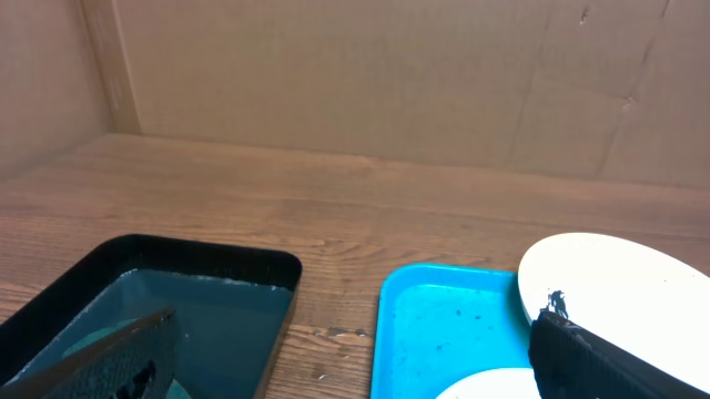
With x growing to the right, is centre_x minus the black tray at [233, 314]'s x greater than zero? Answer: Yes
Splitting the image down the middle and listing items per half, on which half's list, left or right, does the black tray at [233, 314] not appear? Answer: Right
